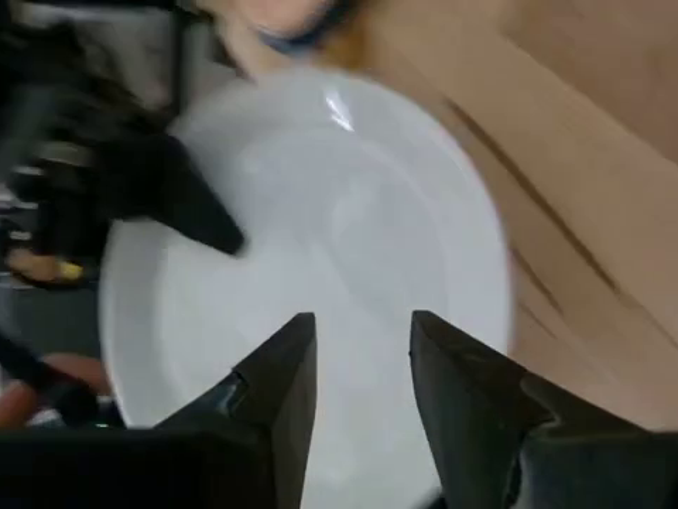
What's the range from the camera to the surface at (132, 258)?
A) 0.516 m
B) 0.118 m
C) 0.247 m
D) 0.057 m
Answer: C
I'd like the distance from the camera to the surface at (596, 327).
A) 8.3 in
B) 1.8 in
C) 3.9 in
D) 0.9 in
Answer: A
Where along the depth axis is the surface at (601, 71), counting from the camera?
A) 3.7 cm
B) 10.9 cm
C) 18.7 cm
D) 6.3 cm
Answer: C
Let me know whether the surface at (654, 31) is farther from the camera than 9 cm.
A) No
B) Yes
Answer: B
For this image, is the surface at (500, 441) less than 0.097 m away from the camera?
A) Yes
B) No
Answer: A
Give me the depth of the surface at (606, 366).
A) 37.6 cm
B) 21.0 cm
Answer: B
